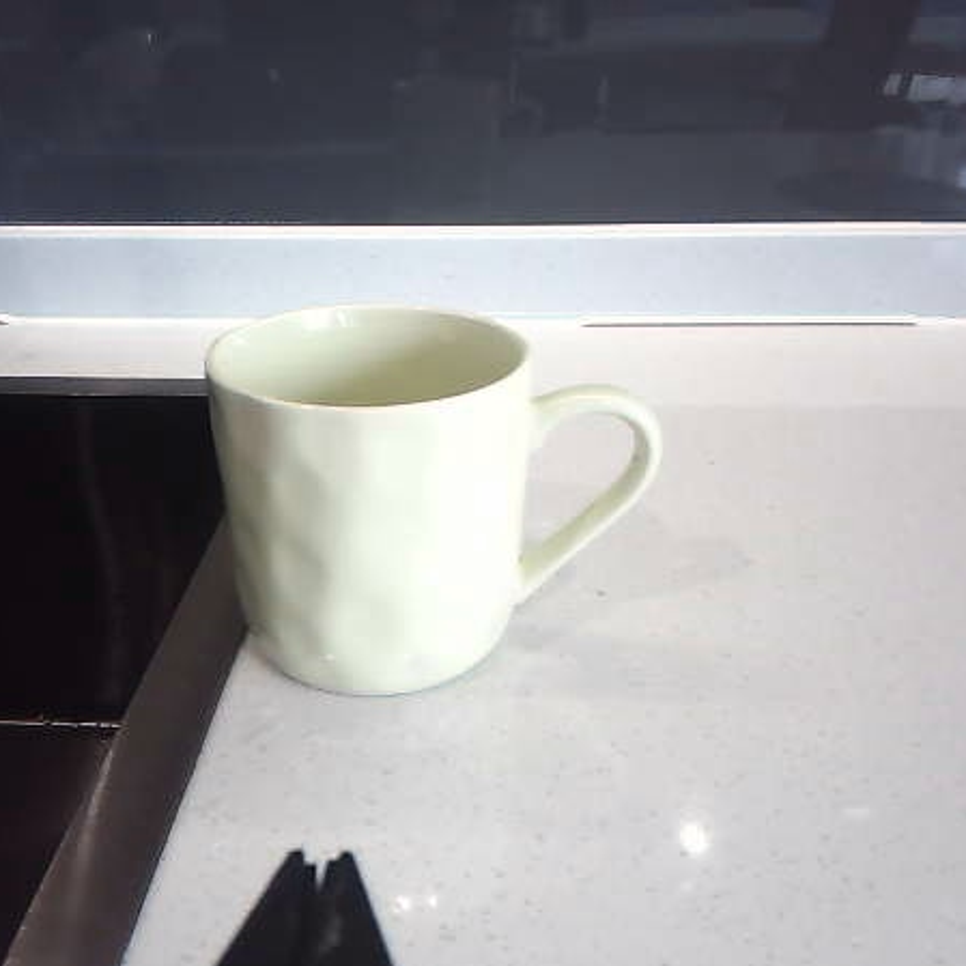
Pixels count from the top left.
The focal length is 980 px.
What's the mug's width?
4.8in

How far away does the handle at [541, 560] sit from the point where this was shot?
11.7in

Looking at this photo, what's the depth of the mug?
9.1in

